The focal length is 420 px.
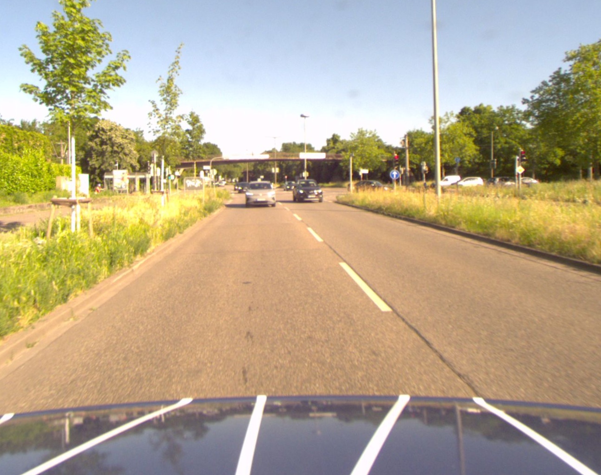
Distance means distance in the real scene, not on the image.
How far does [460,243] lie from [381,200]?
1049 cm

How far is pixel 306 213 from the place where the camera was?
65.1ft

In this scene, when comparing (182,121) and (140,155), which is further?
(140,155)

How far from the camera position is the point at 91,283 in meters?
5.93

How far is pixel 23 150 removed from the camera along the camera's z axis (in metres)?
22.5

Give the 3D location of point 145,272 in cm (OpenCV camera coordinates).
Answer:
(-303, 67, 807)

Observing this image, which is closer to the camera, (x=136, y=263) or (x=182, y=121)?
(x=136, y=263)

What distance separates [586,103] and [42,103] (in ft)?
133

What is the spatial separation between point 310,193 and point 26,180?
18008 millimetres

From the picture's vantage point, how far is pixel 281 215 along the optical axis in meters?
19.0

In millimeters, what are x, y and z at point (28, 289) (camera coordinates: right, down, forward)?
(-3593, 678, 5343)

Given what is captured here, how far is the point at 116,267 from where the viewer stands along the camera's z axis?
6.94 meters

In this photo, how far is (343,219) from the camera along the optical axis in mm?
16409

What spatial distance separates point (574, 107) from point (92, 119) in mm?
39237

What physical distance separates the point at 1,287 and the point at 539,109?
45693 millimetres

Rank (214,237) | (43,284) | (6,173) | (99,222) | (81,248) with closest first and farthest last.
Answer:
1. (43,284)
2. (81,248)
3. (99,222)
4. (214,237)
5. (6,173)

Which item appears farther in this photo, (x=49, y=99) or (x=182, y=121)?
(x=182, y=121)

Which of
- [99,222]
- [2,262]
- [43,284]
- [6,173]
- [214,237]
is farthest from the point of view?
[6,173]

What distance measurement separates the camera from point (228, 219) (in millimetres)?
18498

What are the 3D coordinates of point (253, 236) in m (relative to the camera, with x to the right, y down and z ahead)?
(-1.49, -0.08, 12.85)

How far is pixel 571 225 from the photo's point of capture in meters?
10.3

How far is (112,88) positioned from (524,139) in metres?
77.6

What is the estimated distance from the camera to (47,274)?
6.31 meters
